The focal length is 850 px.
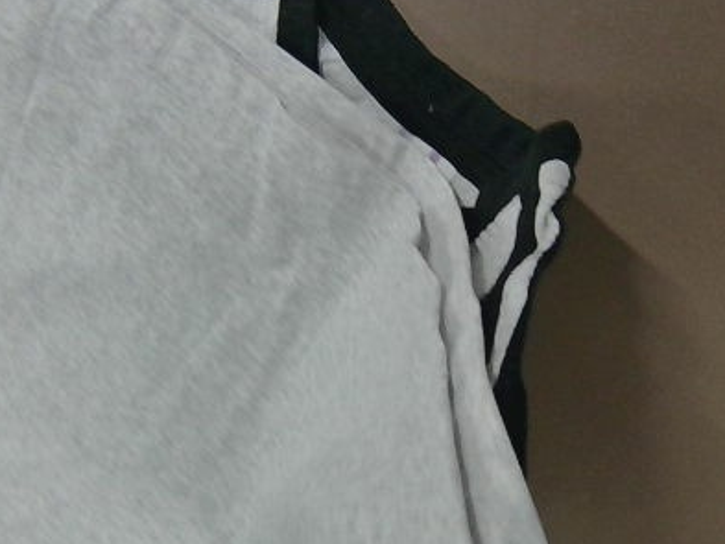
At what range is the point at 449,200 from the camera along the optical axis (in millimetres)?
309

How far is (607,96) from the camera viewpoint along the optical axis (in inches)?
12.40

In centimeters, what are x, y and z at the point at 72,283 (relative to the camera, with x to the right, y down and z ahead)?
(-12.1, 0.5, 36.3)

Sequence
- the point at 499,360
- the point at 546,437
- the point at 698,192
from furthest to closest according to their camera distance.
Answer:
the point at 546,437 > the point at 698,192 > the point at 499,360

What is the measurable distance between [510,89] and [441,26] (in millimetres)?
37

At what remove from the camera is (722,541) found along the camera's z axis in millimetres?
307

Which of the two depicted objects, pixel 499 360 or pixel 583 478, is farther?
pixel 583 478

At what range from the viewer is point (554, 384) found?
32.6 cm

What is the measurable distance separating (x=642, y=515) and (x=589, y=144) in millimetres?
141

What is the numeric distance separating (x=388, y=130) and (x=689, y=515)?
0.184 meters

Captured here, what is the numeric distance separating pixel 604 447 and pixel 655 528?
3.6 centimetres

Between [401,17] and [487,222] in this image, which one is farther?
[401,17]

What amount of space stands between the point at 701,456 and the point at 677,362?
36 mm

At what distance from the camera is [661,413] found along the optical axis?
1.027 feet

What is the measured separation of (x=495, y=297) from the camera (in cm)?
27.6

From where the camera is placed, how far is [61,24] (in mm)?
372

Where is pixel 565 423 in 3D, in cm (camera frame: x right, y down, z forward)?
(7.9, 5.9, 32.5)

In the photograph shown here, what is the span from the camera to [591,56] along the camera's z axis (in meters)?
0.316

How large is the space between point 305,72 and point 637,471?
0.201 metres

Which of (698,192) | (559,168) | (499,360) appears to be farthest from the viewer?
(698,192)

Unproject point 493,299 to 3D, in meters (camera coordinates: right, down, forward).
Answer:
(0.043, 0.009, 0.277)

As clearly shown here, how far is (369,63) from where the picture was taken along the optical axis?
1.110ft
